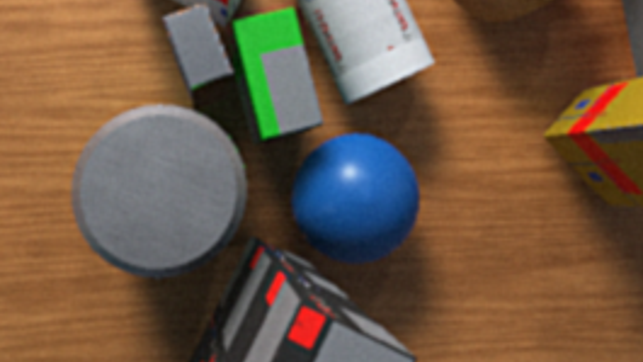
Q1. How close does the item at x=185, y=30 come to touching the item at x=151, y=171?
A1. 0.4 in

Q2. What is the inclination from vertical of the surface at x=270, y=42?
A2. 90 degrees

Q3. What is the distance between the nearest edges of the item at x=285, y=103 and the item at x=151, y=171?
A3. 0.6 in

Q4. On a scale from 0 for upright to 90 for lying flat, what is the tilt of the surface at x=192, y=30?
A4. 90 degrees

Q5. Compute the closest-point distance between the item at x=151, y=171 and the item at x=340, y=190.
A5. 1.1 in

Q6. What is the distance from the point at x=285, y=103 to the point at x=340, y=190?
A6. 2.0 in

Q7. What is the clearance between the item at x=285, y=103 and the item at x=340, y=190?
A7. 0.4 in

